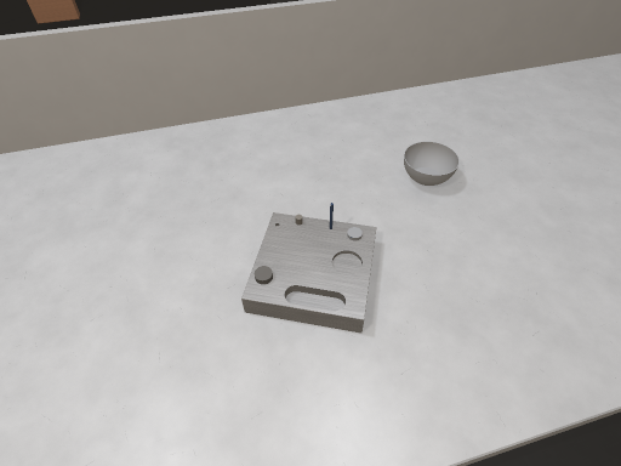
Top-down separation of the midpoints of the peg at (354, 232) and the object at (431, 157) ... 231 mm
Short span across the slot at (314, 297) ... 30 mm
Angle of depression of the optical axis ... 48°
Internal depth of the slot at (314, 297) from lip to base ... 16 mm
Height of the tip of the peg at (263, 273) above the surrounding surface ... 10 mm
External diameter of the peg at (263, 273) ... 26 mm
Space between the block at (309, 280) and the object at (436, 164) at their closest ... 147 mm
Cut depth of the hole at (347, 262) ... 7 mm
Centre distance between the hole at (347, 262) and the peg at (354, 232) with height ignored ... 55 mm
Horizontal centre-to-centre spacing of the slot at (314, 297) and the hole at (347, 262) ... 77 mm
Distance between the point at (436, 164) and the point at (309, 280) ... 375 mm
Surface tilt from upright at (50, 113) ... 0°
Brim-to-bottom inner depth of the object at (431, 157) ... 43 mm
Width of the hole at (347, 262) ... 45 mm
